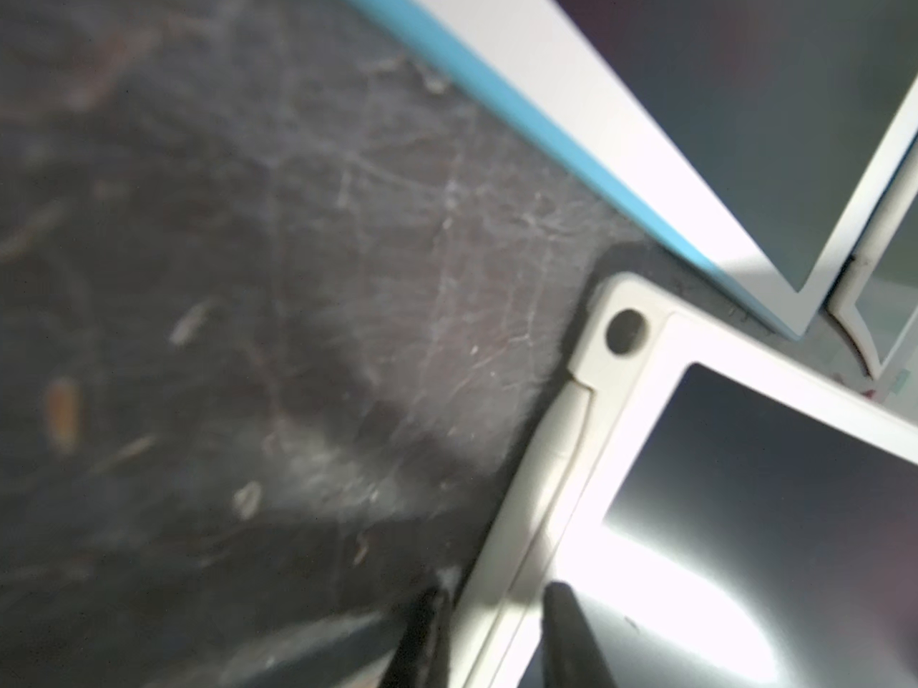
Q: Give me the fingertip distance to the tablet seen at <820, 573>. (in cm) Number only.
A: 8.8
